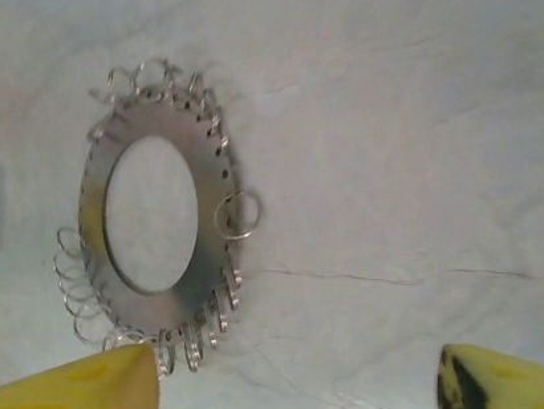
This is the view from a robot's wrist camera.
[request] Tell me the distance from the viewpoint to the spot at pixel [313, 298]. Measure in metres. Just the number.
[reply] 0.218
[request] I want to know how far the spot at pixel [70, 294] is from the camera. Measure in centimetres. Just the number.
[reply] 34.3
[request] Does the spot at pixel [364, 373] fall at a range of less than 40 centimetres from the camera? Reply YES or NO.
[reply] YES
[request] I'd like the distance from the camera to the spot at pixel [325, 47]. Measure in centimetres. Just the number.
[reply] 21.3
